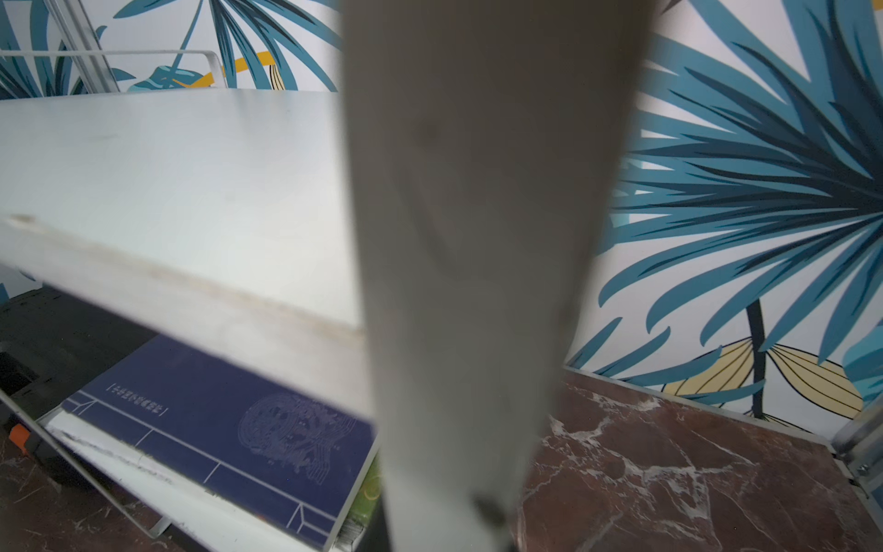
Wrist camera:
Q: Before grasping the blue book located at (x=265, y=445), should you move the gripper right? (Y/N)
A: N.
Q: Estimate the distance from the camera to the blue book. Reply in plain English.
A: The depth is 164 mm.
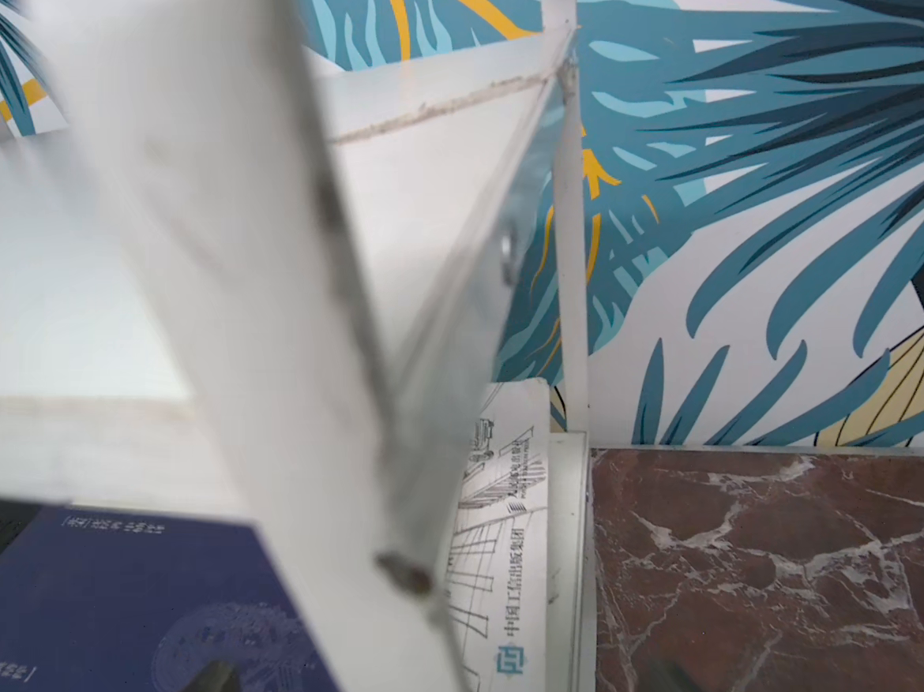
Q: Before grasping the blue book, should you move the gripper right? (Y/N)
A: N.
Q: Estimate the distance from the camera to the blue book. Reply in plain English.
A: The depth is 209 mm.
